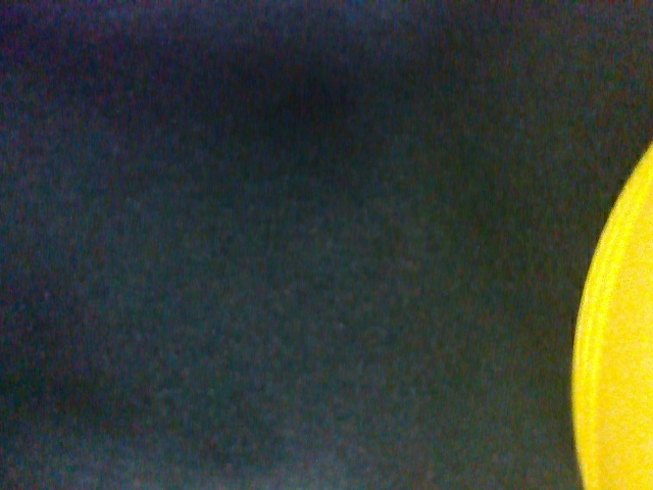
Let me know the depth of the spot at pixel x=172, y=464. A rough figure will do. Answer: Somewhere near 3 in.
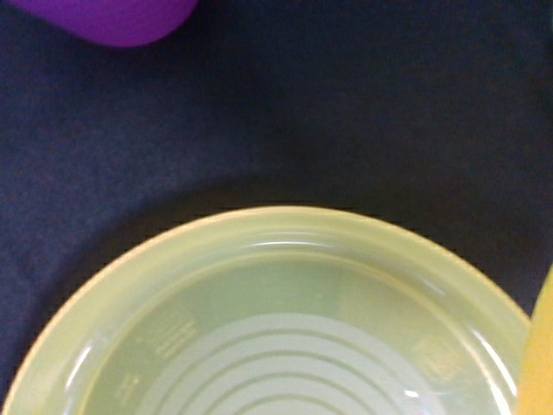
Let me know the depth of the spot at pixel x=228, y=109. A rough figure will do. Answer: Somewhere near 7 in.
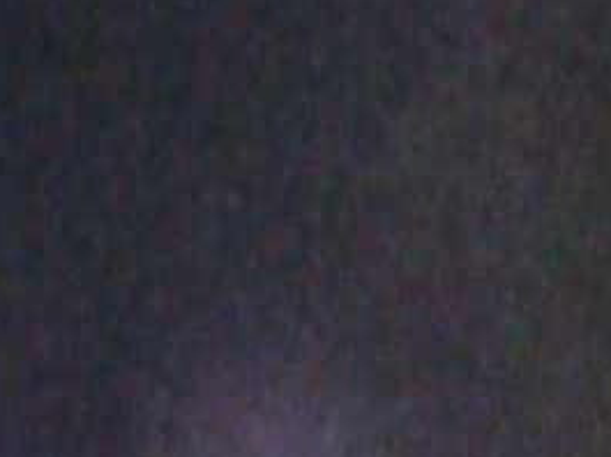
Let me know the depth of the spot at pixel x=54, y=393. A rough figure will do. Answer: Somewhere near 4 in.
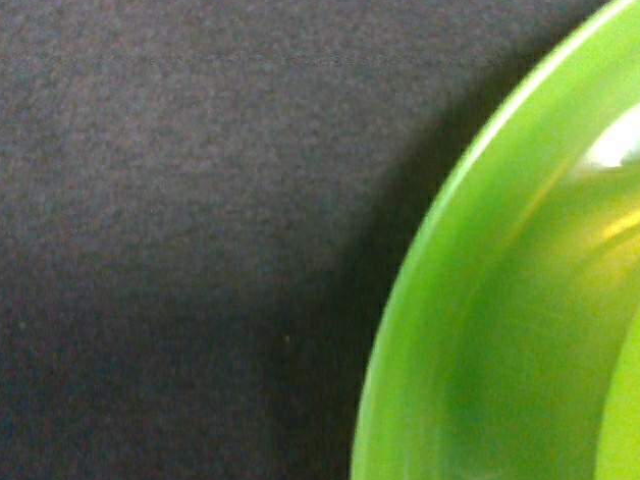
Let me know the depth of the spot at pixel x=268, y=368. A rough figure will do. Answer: Somewhere near 4 in.
